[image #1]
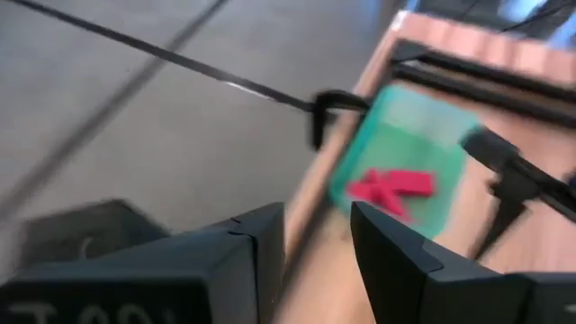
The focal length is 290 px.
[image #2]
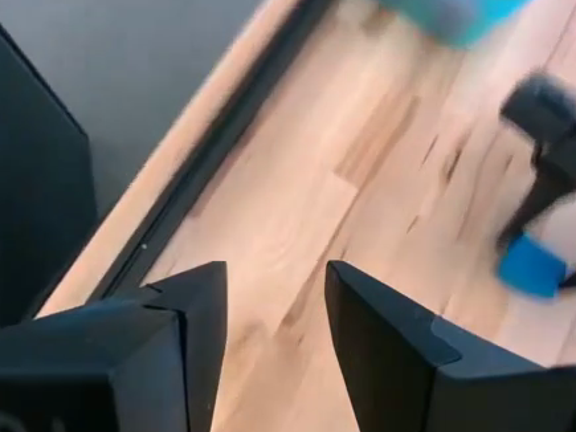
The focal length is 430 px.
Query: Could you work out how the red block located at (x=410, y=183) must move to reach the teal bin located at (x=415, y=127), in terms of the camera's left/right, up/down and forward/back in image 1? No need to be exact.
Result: Right: 3 cm, up: 8 cm, forward: 6 cm.
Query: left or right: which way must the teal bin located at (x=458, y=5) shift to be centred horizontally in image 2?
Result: Left.
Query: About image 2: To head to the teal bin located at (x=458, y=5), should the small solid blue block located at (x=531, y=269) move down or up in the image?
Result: Up.
